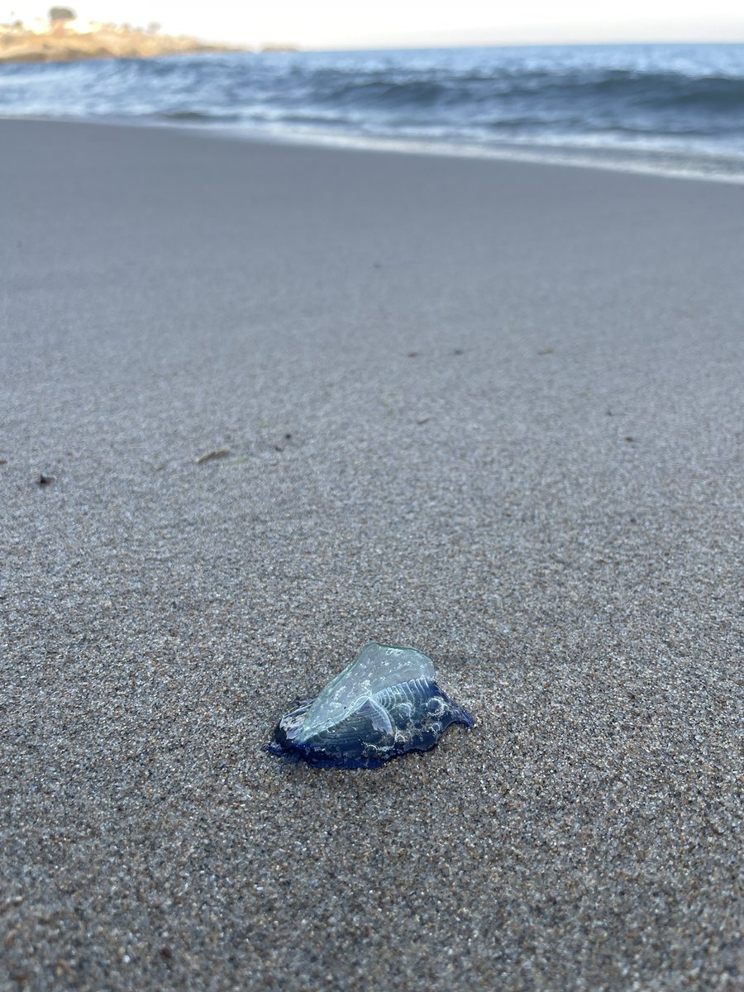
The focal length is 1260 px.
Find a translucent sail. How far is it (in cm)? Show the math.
Position in the image: (365, 684)
Edge pixels: (298, 735), (420, 651)
Size in the image = sqrt((420 - 298)^2 + (735 - 651)^2) = 148 px
True size ≈ 4.1 cm
Distance = focal length * true size / size in the image = 1260 * 4.1 / 148 = 34.9 cm
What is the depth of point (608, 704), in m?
0.356
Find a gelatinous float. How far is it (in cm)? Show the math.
Position in the image: (371, 713)
Edge pixels: (266, 748), (441, 690)
Size in the image = sqrt((441 - 266)^2 + (748 - 690)^2) = 184 px
True size ≈ 4.9 cm
Distance = focal length * true size / size in the image = 1260 * 4.9 / 184 = 33.6 cm
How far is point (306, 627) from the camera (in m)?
0.388
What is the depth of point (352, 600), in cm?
40.5
